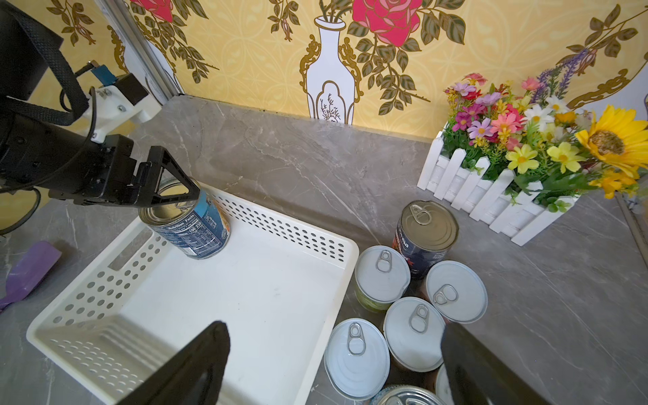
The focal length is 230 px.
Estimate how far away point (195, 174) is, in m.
0.508
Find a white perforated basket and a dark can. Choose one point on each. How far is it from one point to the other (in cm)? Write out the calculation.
White perforated basket: pixel (280, 224), depth ≈ 36.0 cm
Dark can: pixel (428, 227), depth ≈ 29.5 cm
Gap in the image plane ≈ 20.5 cm
Depth gap = 36.0 − 29.5 = 6.5 cm
Distance = √(gap in the image plane² + depth gap²) = √(20.5² + 6.5²) = 21.5 cm
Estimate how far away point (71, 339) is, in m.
0.300
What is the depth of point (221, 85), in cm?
65.4
